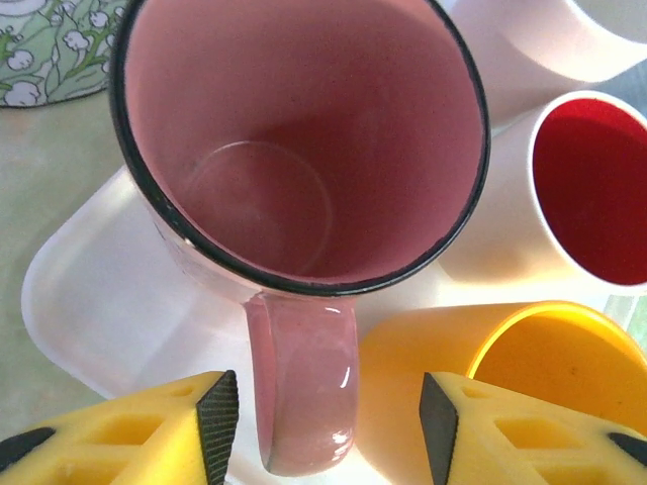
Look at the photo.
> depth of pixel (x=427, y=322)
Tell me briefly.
Roughly 150 millimetres.
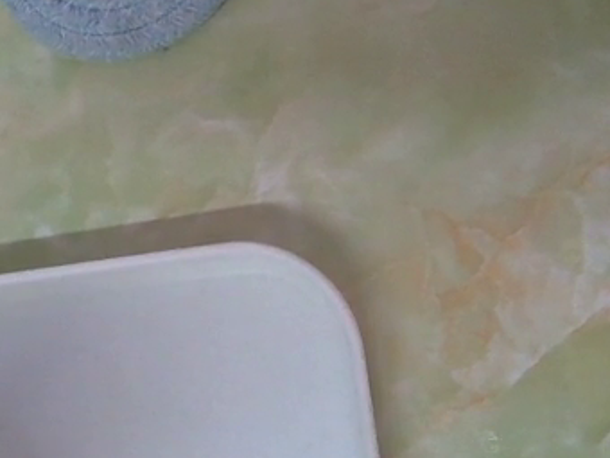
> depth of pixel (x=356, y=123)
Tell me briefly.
Roughly 207 millimetres.
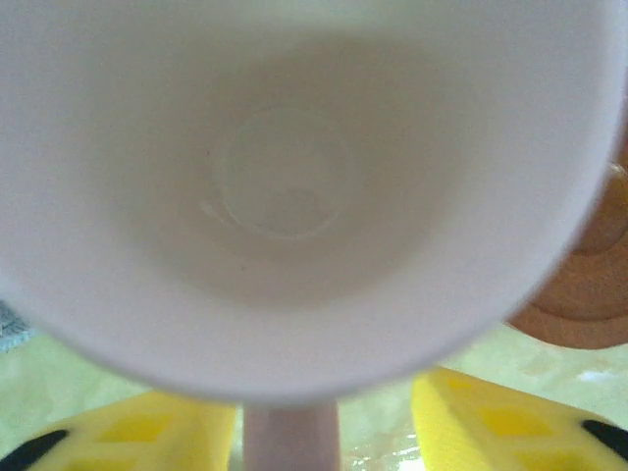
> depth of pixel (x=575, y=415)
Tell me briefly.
Roughly 70 millimetres.
